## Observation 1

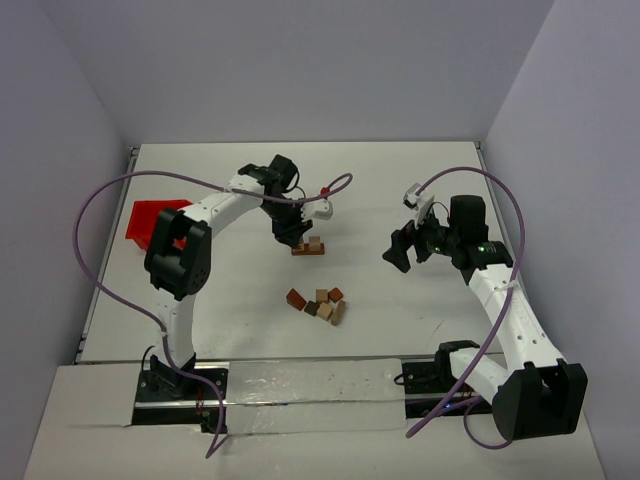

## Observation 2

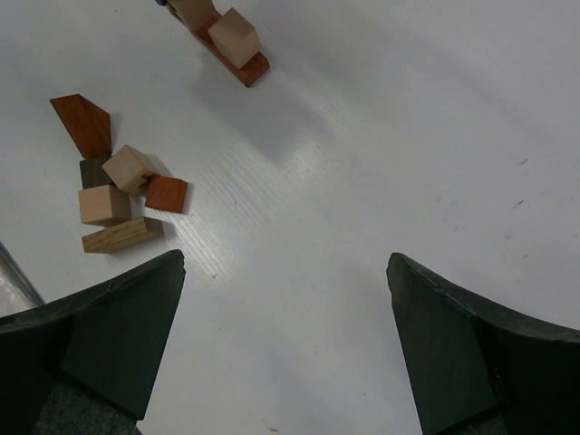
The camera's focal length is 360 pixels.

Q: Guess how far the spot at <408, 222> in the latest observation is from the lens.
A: The estimated depth of the spot at <408, 222> in the latest observation from the camera is 30.2 centimeters.
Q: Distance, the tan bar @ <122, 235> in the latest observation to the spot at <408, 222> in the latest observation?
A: The 3D distance between the tan bar @ <122, 235> in the latest observation and the spot at <408, 222> in the latest observation comes to 24.2 centimeters.
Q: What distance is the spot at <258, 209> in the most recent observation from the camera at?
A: The camera is separated from the spot at <258, 209> in the most recent observation by 31.8 centimeters.
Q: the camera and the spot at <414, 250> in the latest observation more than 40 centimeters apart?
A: no
